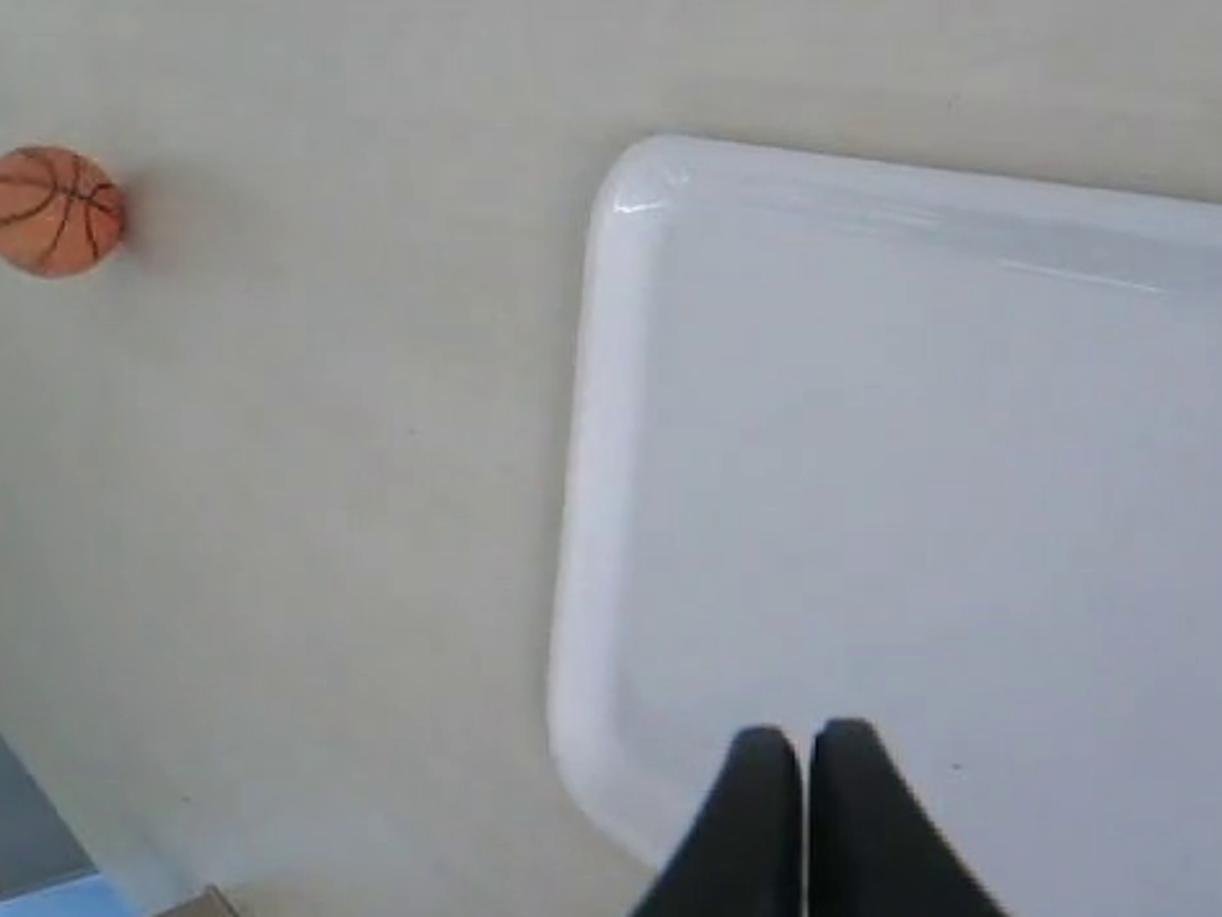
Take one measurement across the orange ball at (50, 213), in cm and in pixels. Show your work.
Real size ≈ 5.8 cm
Endpoints: (50, 148), (50, 275)
Size in pixels = 275 - 148 = 127 px
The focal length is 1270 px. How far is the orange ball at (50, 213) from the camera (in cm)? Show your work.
Depth = focal length * real size / size in pixels = 1270 * 5.8 / 127 = 58.0 cm
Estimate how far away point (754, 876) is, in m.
0.088
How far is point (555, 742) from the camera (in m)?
0.386
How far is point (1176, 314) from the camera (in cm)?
24.1
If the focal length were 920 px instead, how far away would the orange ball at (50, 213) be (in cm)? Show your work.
Depth = focal length * real size / size in pixels = 920 * 5.8 / 127 = 42.0 cm
